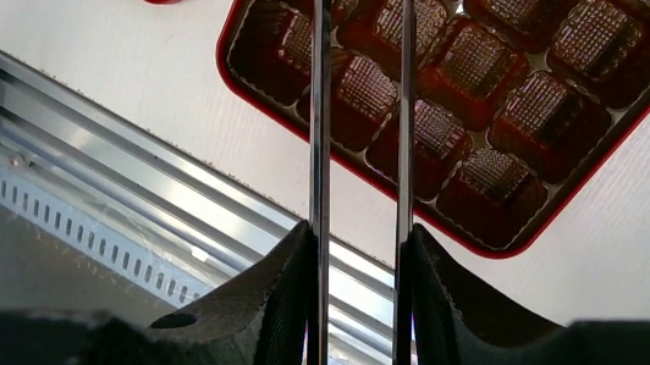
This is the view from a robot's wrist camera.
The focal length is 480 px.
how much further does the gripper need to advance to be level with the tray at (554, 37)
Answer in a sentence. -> The approach depth from the fingertips to the tray at (554, 37) is about 12.4 cm.
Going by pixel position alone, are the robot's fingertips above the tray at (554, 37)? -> No.
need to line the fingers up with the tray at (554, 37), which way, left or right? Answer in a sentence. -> In this image, the tray at (554, 37) sits on the gripper's right.
